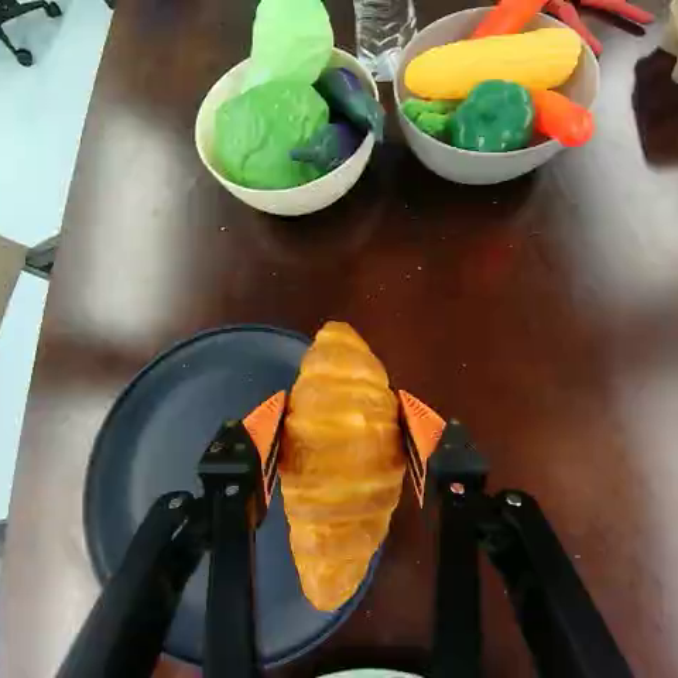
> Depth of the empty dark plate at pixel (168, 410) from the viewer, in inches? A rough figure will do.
12 inches
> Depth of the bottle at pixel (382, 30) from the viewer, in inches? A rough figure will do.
14 inches
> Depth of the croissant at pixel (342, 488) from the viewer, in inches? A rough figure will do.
6 inches
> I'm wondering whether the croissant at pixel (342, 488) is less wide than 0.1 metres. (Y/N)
Y
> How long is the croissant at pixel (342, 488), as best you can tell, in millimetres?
141 millimetres
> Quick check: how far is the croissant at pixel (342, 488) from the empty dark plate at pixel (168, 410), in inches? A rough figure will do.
8 inches
